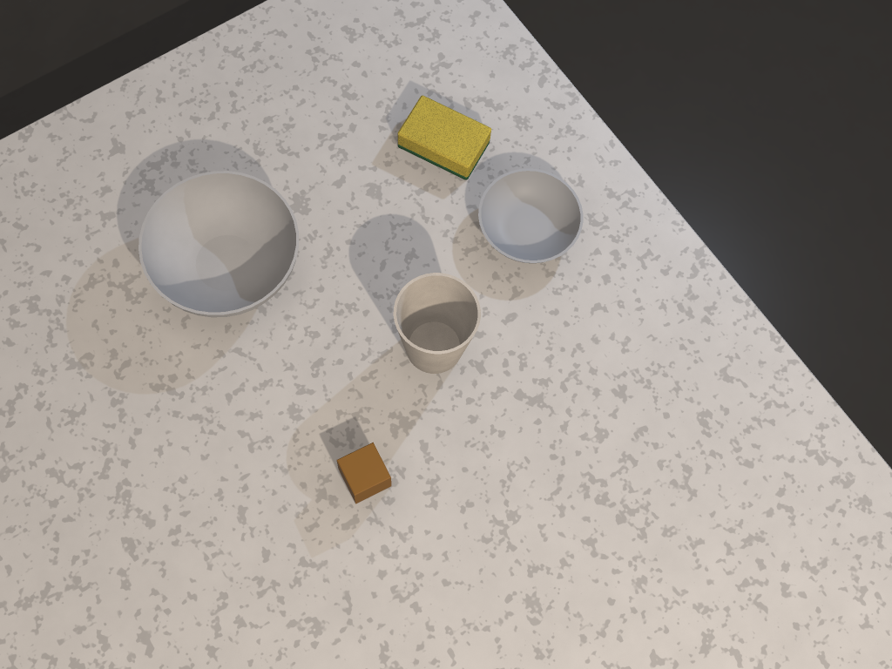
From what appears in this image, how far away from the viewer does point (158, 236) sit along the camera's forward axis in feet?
3.929

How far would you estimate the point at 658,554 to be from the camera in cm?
113.1

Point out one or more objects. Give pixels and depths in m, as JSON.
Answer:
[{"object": "bowl", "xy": [219, 243], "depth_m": 1.227}, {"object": "sponge", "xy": [443, 137], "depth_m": 1.255}]

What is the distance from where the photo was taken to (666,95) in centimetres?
204.5

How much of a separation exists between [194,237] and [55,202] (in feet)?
0.531

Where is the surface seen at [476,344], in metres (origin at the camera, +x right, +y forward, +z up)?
(0.033, 1.202, -0.011)

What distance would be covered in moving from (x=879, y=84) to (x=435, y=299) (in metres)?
1.283

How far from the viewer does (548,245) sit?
1.242 m

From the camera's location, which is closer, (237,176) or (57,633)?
(57,633)

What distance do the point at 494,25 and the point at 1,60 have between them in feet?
1.890

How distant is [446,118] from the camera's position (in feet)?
4.145

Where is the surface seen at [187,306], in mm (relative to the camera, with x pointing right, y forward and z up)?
(-268, 1172, 29)

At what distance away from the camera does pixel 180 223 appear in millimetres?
1216

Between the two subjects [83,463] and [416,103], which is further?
[416,103]

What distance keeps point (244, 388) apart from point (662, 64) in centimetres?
121.0

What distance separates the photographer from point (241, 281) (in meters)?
1.213

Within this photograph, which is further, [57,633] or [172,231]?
[172,231]

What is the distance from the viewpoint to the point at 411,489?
3.754 ft
